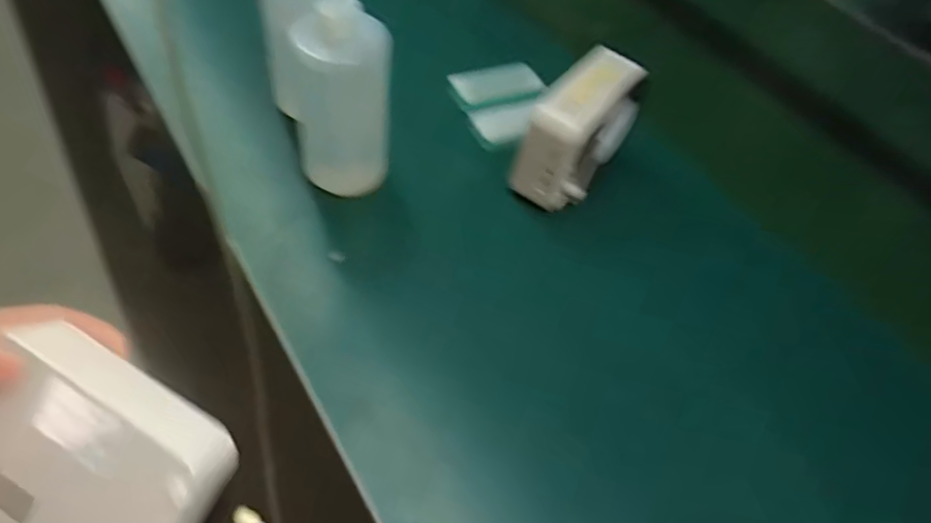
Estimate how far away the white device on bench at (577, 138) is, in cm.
56.2
